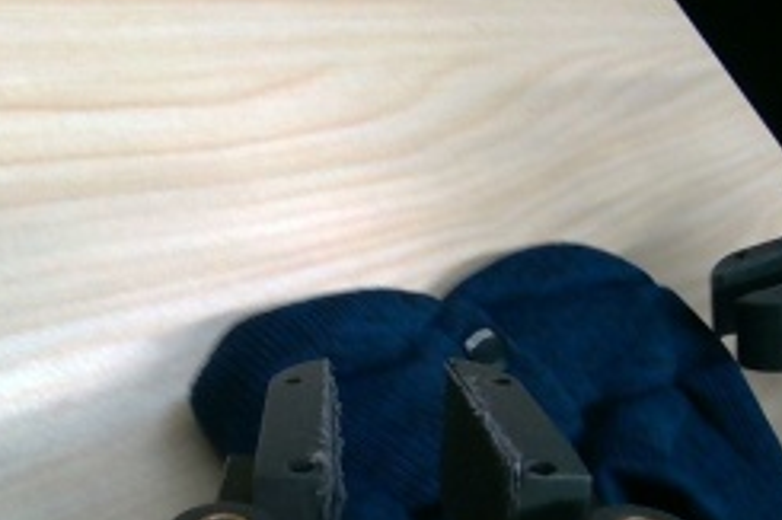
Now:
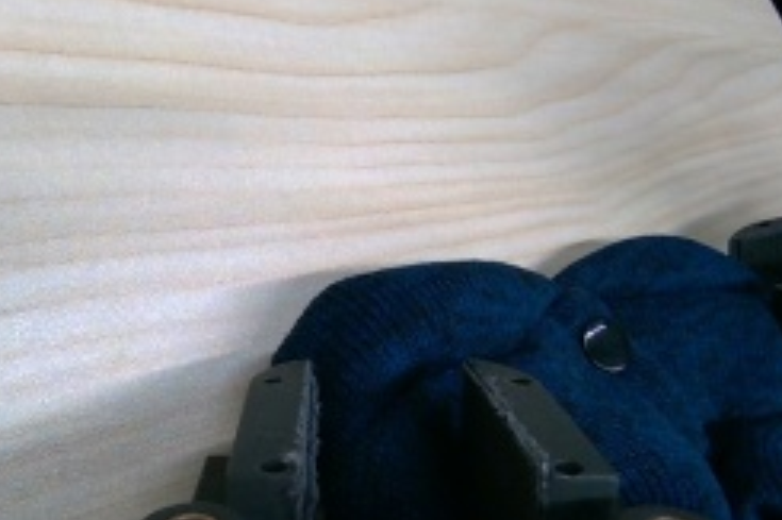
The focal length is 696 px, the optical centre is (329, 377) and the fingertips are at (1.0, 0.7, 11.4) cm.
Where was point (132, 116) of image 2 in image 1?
[63, 207]
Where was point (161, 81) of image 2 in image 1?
[85, 175]
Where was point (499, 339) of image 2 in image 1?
[381, 353]
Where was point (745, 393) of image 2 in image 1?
[620, 375]
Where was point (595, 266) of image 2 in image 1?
[483, 279]
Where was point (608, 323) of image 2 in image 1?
[491, 329]
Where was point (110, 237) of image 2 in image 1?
[50, 308]
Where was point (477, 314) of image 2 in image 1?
[356, 335]
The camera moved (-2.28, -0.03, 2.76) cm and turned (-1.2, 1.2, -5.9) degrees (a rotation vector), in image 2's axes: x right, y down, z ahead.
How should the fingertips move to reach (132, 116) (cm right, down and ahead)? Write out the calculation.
Same point in image 1: (63, 207)
Lens distortion: small
Without the rotation = (63, 207) rotated by (1.2, -1.2, 5.9) degrees = (65, 162)
Disparity in x = 65 - 132 = -67 px
Pixels from centre = 65 - 329 = -264 px
Depth = (focal length * move right - pixels from centre * move ahead) / disparity = (696 * (-2.28) - (-264) * 2.76) / (-67) = (-1586.88 - (-728.64)) / (-67) = -858.24 / (-67) = 12.8 cm
Right of the camera = (x - centre x) * depth / focal length = (132 - 329) * 12.8 / 696 = -3.6 cm
Down from the camera = (y - centre y) * depth / focal length = (116 - 377) * 12.8 / 696 = -4.8 cm
Offset = (right, down, depth) - fingertips = (-3.6, -4.8, 12.8) - (1.0, 0.7, 11.4) = (-4.6, -5.5, 1.4) cm
Is that point where the fingertips would close? no
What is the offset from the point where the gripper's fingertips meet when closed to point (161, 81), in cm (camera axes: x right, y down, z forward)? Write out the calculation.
Same point in image 1: (85, 175)
Lens distortion: small
Without the rotation = (85, 175) rotated by (1.2, -1.2, 5.9) degrees = (90, 132)
Disparity in x = 90 - 161 = -71 px
Pixels from centre = 90 - 329 = -239 px
Depth = (focal length * move right - pixels from centre * move ahead) / disparity = (696 * (-2.28) - (-239) * 2.76) / (-71) = (-1586.88 - (-659.64)) / (-71) = -927.24 / (-71) = 13.1 cm
Right of the camera = (x - centre x) * depth / focal length = (161 - 329) * 13.1 / 696 = -3.2 cm
Down from the camera = (y - centre y) * depth / focal length = (81 - 377) * 13.1 / 696 = -5.6 cm
Offset = (right, down, depth) - fingertips = (-3.2, -5.6, 13.1) - (1.0, 0.7, 11.4) = (-4.2, -6.3, 1.7) cm
Is that point where the fingertips would close? no
